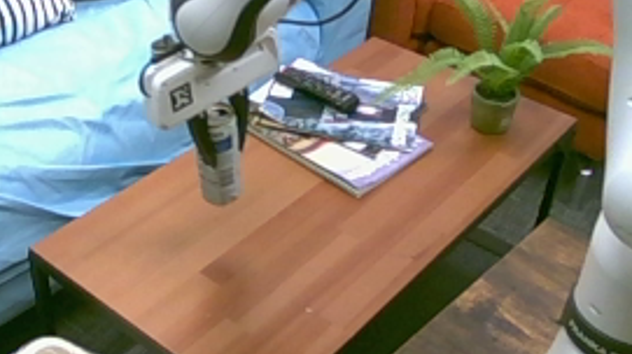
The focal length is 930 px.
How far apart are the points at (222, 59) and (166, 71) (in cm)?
14.9
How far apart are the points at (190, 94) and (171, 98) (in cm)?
2.9
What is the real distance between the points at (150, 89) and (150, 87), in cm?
0.3
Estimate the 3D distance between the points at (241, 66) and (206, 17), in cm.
22.9
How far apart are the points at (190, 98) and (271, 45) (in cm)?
13.6
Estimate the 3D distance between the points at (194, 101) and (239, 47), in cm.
19.6
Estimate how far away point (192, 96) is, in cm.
115.4
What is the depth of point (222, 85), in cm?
117.9
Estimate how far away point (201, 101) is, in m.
1.17
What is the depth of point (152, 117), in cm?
115.2
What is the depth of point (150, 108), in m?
1.15
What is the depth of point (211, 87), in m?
1.17
